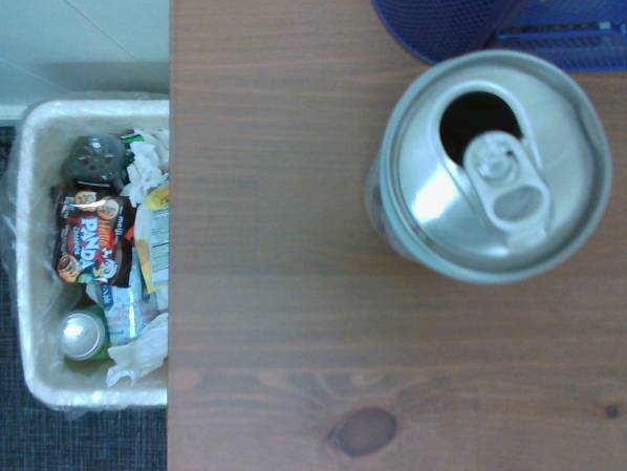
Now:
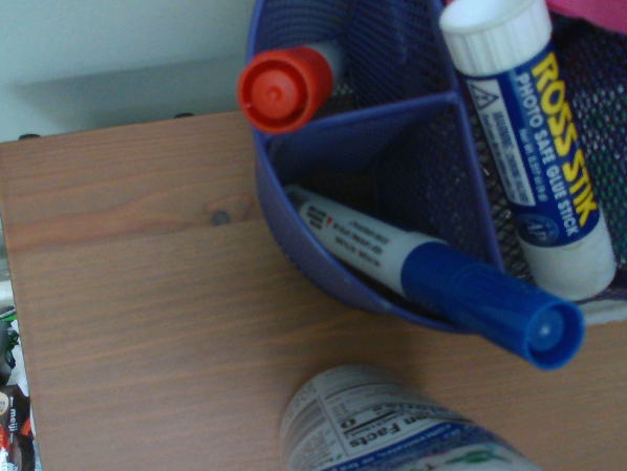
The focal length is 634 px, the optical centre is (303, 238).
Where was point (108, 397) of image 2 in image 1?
[217, 104]
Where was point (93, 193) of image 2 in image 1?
out of view
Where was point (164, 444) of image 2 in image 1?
[251, 145]
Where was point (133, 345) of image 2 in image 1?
[240, 70]
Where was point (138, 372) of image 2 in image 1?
[241, 91]
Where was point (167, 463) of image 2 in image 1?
[251, 159]
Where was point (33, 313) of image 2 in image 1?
[173, 33]
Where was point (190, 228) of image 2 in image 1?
out of view
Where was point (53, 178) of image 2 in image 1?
out of view
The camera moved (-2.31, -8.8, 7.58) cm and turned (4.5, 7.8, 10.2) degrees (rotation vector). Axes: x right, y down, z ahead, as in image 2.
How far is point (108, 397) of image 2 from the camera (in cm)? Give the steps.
Same point in image 1: (217, 104)
Lens distortion: small
Without the rotation = (217, 104) rotated by (-4.5, -7.8, -10.2) degrees = (110, 177)
Parallax in y = 177 - 397 = -220 px
Pixels from centre = 177 - 238 = -61 px
Depth = (focal length × move down - pixels from centre × move ahead) / parallax = (634 × (-8.8) - (-61) × 7.58) / (-220) = (-5579.2 - (-462.38)) / (-220) = -5116.82 / (-220) = 23.3 cm
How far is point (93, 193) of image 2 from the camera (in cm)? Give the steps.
Same point in image 1: out of view, so can't triangulate
Estimated depth ≈ 24.4 cm
